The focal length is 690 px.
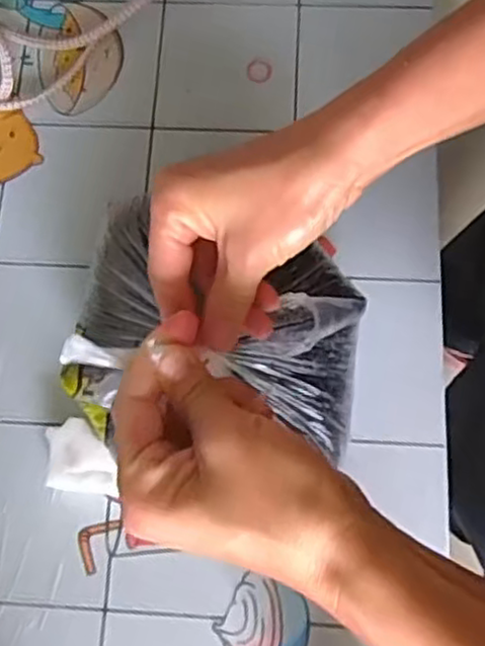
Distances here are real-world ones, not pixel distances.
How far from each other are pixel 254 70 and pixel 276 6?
0.05m

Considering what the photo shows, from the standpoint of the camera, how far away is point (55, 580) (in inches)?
17.61

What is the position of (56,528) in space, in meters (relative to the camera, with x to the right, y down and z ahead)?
(-0.111, 0.118, 0.450)

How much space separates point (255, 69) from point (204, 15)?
0.191 feet

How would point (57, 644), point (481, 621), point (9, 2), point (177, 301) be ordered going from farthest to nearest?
1. point (9, 2)
2. point (57, 644)
3. point (177, 301)
4. point (481, 621)

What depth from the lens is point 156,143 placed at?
467 mm

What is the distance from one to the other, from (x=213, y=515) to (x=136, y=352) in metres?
0.08

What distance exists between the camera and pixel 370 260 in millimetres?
451

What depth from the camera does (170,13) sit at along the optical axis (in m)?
0.47

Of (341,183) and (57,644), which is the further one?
(57,644)

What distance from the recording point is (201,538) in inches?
10.76

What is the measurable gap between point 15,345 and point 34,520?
10.6 cm

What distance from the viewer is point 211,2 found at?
0.47m

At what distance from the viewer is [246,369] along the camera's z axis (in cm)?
35.9

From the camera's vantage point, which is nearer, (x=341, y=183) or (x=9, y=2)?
(x=341, y=183)

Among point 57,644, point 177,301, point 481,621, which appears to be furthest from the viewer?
point 57,644

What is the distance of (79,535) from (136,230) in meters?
0.19

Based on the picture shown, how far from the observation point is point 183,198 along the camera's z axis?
29.5cm

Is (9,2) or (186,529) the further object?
(9,2)

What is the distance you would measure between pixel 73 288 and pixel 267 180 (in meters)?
0.22

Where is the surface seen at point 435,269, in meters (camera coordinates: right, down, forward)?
(0.126, -0.036, 0.447)

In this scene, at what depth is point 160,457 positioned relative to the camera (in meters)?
0.28

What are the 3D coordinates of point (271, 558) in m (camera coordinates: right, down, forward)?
(0.011, 0.081, 0.270)
